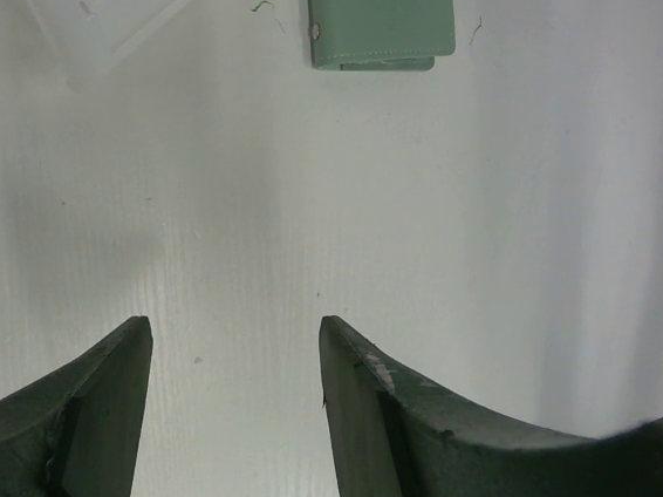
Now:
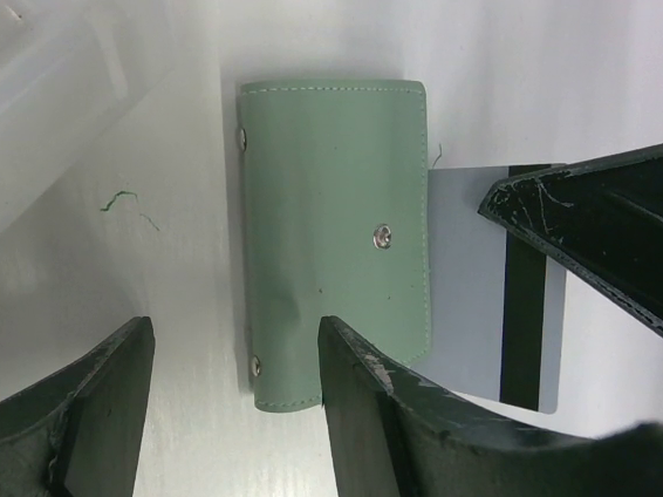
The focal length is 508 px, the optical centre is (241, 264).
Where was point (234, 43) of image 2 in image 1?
out of view
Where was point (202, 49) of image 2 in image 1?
out of view
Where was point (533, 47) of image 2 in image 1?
out of view
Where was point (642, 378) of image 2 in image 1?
[655, 267]
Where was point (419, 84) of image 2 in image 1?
out of view
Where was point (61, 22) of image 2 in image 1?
out of view
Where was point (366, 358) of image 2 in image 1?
on the gripper
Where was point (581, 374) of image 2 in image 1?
[596, 244]
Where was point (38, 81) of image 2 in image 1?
out of view
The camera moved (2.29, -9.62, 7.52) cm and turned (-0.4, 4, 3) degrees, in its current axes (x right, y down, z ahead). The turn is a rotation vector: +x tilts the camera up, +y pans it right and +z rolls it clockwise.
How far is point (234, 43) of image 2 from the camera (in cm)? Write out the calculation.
Same point in image 1: out of view, so can't triangulate
Depth ≈ 15.5 cm
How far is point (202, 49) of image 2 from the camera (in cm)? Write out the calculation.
Same point in image 1: out of view, so can't triangulate
Depth ≈ 15.0 cm
